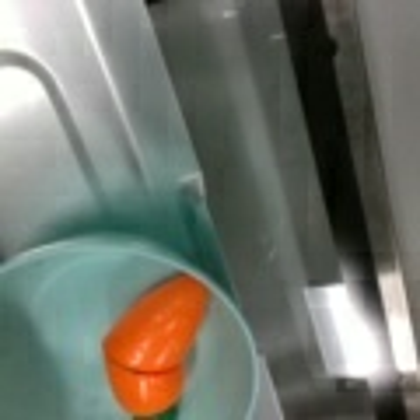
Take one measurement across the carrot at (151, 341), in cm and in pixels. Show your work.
Real span ≈ 3.4 cm
Edges: (113, 329), (186, 352)
Span in pixels = √((186 - 113)² + (352 - 329)²) = 77 px
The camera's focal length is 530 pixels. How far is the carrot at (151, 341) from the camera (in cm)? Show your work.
Distance from the camera = focal length × real span / span in pixels = 530 × 3.4 / 77 = 23.4 cm
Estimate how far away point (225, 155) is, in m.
0.292
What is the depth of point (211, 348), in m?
0.260
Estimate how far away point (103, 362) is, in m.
0.264
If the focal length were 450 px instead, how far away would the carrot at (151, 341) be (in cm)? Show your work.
Distance from the camera = focal length × real span / span in pixels = 450 × 3.4 / 77 = 19.9 cm
